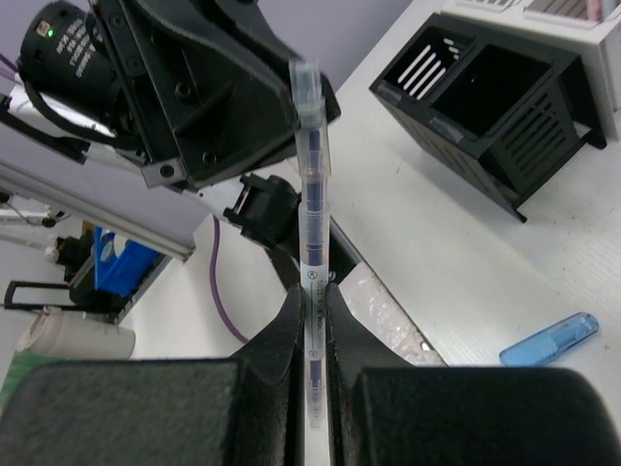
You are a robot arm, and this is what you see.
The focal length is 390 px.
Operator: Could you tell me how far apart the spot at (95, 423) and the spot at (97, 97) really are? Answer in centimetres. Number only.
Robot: 24.4
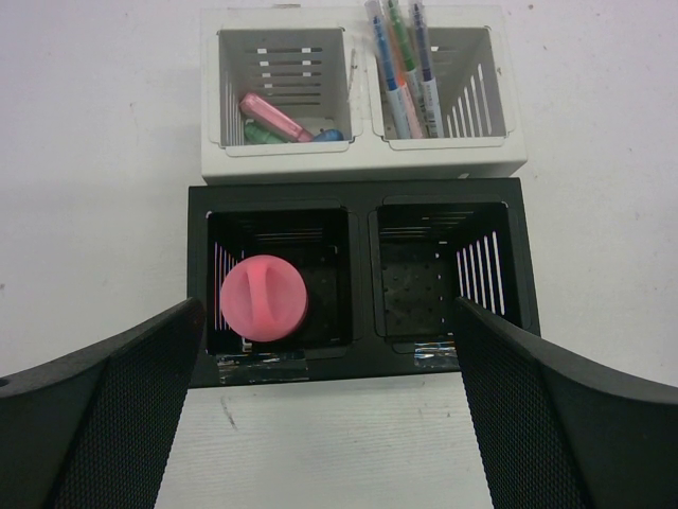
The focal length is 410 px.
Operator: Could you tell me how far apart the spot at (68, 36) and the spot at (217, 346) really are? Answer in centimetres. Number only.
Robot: 34.7
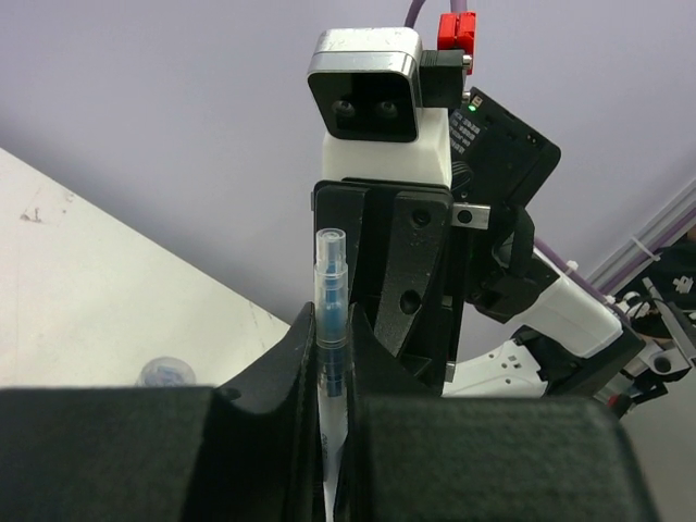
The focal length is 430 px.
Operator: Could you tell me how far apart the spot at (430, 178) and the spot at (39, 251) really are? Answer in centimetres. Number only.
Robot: 57.4
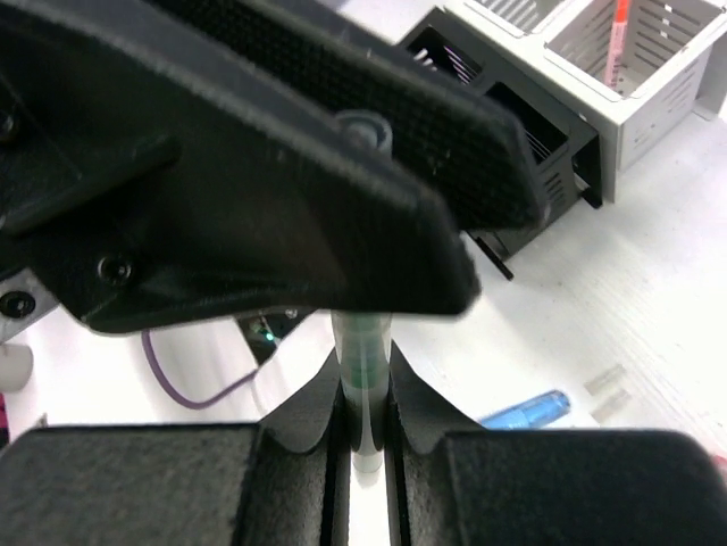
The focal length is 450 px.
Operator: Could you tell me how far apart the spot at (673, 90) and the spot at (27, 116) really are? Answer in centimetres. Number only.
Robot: 37.4
